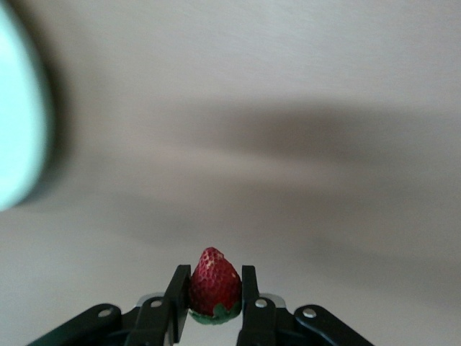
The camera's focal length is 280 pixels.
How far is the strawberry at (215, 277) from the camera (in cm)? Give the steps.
Real span ≈ 3.5 cm
Endpoints: (215, 248), (215, 324)
Apparent span = 324 − 248 = 76 px
Distance from the camera = focal length × real span ÷ apparent span = 280 × 3.5 ÷ 76 = 12.9 cm
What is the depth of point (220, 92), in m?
0.175
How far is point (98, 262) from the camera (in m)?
0.250
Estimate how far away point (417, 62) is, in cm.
14.8
